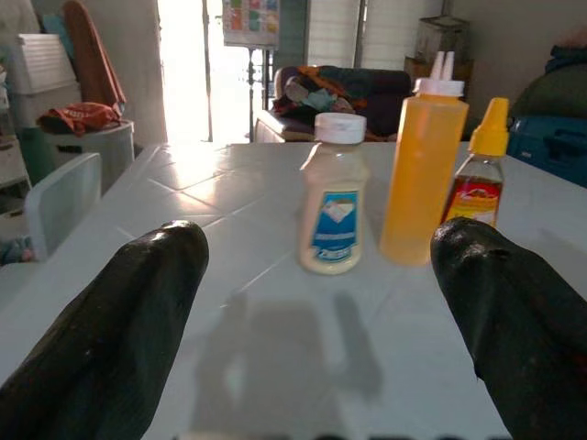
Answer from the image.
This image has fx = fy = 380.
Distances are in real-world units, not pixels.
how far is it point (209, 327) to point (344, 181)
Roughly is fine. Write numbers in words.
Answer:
Sixteen centimetres.
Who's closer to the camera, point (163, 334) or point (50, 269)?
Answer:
Point (163, 334).
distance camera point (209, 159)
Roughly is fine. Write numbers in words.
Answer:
Sixty-eight centimetres.
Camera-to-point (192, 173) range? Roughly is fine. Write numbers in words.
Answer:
Sixty centimetres.
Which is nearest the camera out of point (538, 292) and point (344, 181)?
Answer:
Point (538, 292).
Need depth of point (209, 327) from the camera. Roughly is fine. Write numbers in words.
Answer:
Twenty-seven centimetres.
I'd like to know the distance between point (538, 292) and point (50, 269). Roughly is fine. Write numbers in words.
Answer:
Thirty-eight centimetres.
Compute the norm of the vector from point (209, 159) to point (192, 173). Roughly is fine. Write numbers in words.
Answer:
Eight centimetres.
